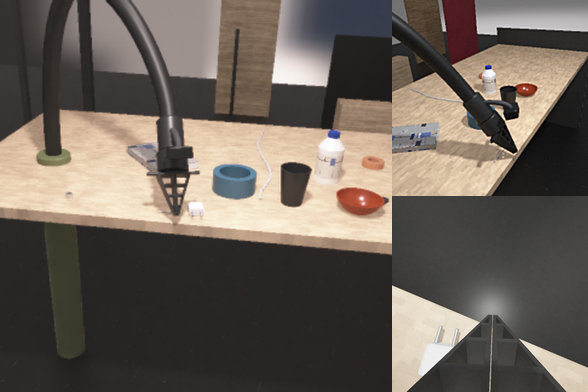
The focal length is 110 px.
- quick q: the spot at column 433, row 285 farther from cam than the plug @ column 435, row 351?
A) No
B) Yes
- B) Yes
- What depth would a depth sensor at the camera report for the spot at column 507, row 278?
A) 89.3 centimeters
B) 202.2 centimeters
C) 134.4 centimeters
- A) 89.3 centimeters
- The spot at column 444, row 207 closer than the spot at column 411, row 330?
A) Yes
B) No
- B) No
